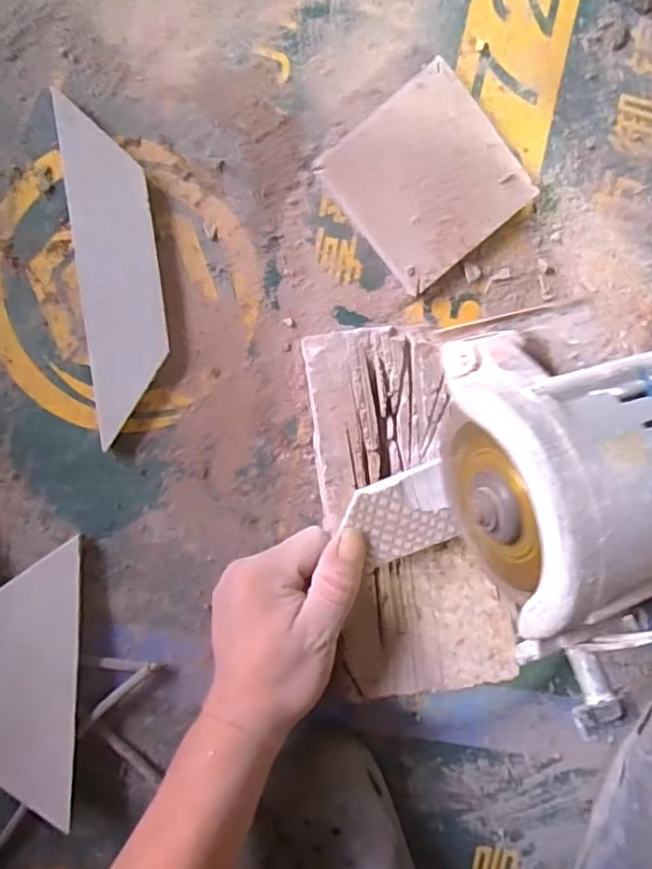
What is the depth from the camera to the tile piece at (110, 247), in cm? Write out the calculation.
Edges: (55, 89), (106, 451)
Physical size across the view ≈ 21.4 cm
Size in the image = √((106 - 55)² + (451 - 89)²) = 366 px
Focal length ≈ 610 px
Depth = focal length · physical size / size in the image = 610 · 21.4 / 366 = 35.7 cm
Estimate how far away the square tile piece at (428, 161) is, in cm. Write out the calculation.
Edges: (358, 232), (492, 124)
Physical size across the view ≈ 10.3 cm
Size in the image = √((492 - 358)² + (232 - 124)²) = 172 px
Depth = focal length · physical size / size in the image = 610 · 10.3 / 172 = 36.5 cm
